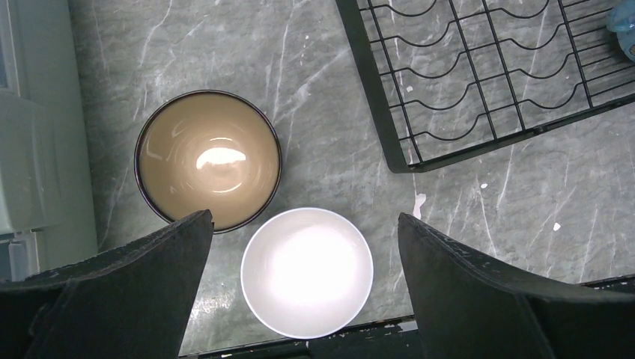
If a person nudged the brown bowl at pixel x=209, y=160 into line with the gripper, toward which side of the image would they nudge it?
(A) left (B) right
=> (B)
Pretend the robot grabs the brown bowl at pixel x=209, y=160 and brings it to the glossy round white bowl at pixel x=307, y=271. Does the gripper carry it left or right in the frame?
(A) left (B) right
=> (B)
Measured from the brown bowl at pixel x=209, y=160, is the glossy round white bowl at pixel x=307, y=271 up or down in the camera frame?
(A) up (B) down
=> (B)
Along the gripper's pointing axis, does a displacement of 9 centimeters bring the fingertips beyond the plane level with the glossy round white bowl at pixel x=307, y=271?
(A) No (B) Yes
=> (B)
